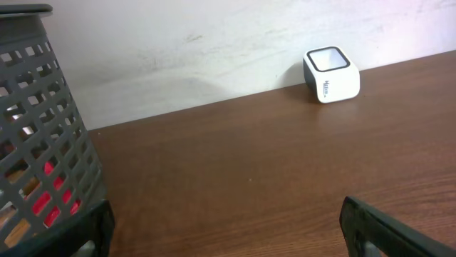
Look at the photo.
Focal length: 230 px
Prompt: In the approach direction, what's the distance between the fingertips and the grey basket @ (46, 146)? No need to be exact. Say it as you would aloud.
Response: Sixteen centimetres

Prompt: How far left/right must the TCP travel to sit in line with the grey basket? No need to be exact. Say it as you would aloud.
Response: Left: twenty-two centimetres

